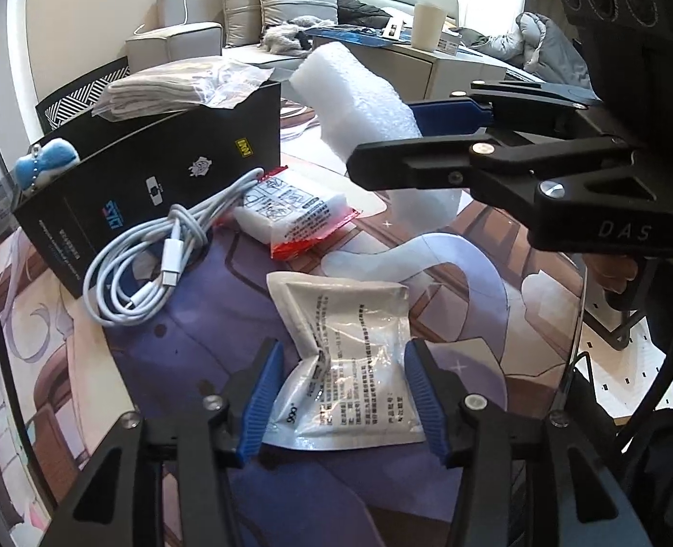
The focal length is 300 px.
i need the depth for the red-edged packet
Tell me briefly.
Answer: In this image, the depth of the red-edged packet is roughly 15.4 cm.
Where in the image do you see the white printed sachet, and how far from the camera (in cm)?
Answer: (347, 358), 12.3 cm
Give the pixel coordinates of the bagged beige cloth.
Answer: (178, 88)
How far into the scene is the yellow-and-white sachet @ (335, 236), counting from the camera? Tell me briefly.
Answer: I don't see any yellow-and-white sachet in this image.
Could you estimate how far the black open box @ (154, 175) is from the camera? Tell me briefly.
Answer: From the viewpoint of this photo, the black open box @ (154, 175) is 13.6 cm away.
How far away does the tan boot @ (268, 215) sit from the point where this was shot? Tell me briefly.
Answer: I can't find the tan boot in this picture.
